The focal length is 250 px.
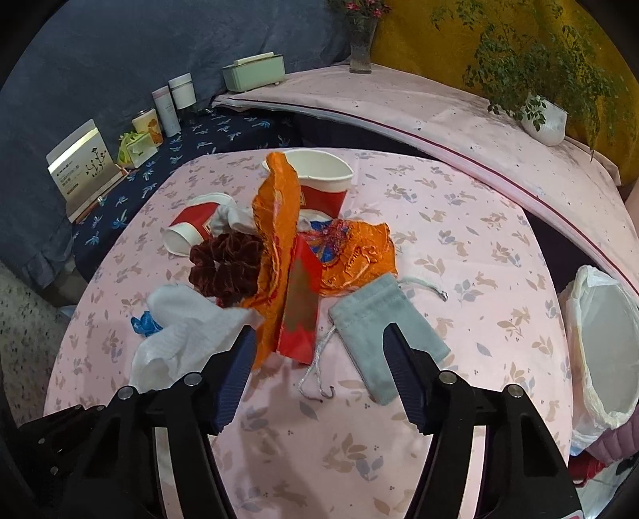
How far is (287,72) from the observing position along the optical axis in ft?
2.693

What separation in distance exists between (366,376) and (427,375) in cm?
11.5

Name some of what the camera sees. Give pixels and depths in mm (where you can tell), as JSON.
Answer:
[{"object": "red foil packet", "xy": [300, 311], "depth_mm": 185}, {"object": "white-lined bin", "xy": [607, 343]}]

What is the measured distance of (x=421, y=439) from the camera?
5.87 inches

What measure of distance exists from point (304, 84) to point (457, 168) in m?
0.600

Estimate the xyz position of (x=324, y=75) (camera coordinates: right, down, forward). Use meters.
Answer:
(0.014, -0.746, 0.745)

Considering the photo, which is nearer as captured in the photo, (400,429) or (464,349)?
(400,429)

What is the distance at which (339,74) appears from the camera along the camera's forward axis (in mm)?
769

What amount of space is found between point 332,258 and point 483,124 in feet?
1.823

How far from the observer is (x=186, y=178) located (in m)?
0.417

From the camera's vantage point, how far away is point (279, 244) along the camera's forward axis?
151mm

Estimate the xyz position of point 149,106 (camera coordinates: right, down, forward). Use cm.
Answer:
(-57.7, -54.6, 54.9)

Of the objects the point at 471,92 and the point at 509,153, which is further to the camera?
the point at 471,92

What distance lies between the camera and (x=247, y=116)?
2.184ft

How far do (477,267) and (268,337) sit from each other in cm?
23.2

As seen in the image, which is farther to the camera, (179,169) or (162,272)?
(179,169)

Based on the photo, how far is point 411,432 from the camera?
6.07 inches

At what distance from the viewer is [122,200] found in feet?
1.447
